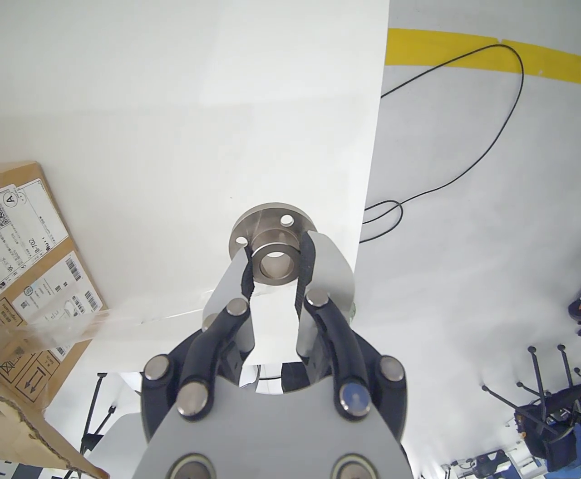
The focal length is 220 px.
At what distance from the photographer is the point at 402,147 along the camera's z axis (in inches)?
32.32

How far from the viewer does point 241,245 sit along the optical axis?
0.13 metres

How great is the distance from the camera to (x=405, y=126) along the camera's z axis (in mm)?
788

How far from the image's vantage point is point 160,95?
201 millimetres

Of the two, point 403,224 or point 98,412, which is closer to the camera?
point 403,224

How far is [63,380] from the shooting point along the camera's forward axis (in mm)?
244

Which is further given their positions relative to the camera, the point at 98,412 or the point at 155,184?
the point at 98,412

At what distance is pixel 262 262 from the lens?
133mm

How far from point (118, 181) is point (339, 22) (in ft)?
0.90

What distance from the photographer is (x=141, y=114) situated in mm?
209

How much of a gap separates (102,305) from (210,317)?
34.5cm

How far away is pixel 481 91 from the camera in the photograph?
27.97 inches

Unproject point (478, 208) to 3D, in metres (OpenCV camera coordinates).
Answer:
(0.911, -0.146, 0.924)

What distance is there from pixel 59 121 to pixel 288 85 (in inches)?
9.16

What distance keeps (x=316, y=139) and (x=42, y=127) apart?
283 millimetres

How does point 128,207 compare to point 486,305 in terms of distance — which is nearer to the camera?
point 128,207

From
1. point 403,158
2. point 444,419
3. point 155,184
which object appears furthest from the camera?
point 444,419

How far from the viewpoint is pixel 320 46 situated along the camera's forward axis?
185 mm

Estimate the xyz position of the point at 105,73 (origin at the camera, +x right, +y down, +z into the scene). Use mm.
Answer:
(-159, -156, 188)

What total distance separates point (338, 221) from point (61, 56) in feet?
1.07

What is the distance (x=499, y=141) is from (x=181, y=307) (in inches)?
49.41

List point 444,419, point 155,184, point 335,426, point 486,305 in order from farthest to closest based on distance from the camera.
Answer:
point 444,419, point 486,305, point 155,184, point 335,426

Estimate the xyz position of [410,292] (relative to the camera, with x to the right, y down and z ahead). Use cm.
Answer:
(70.7, 28.1, 114.3)
